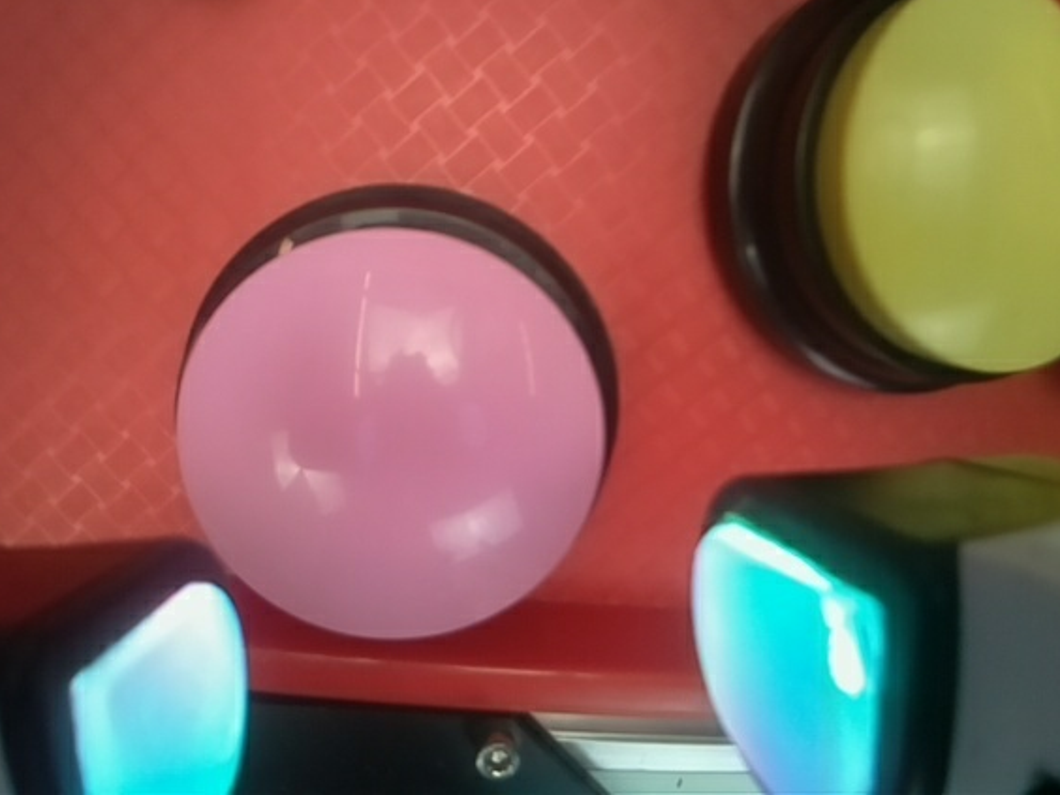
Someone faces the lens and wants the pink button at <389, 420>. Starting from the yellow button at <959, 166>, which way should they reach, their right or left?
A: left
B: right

B

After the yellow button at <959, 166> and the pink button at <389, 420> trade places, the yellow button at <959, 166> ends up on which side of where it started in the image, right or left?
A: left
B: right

A

